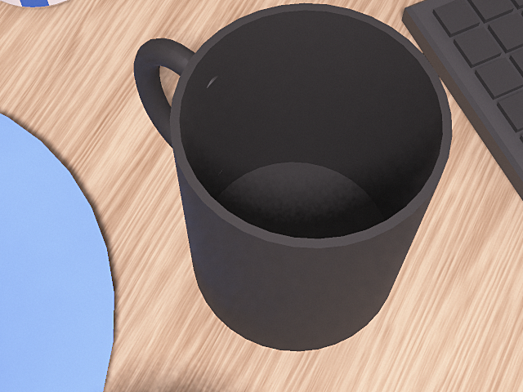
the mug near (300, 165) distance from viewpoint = 39.2 cm
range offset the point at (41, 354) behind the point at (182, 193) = 5.9 cm
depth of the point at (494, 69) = 39.9 cm
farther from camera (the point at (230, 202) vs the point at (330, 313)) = The point at (230, 202)
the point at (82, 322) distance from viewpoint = 34.9 cm
